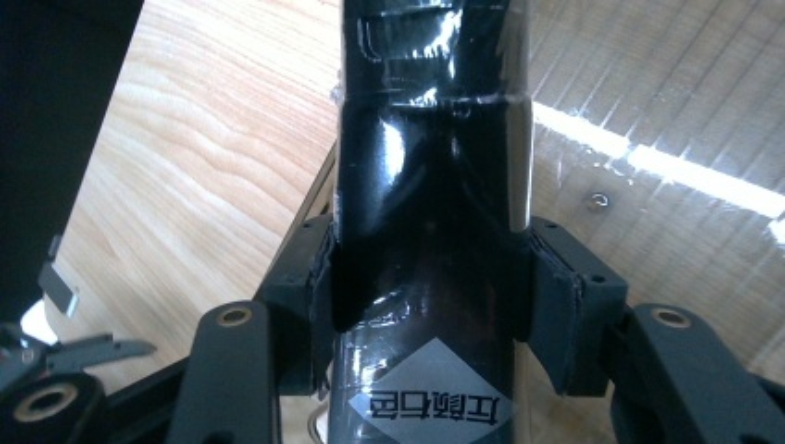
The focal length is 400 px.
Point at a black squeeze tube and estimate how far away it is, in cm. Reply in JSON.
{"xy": [434, 135], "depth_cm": 7.6}
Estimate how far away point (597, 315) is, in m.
0.071
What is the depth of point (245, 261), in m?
0.246
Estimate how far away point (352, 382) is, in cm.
8.2
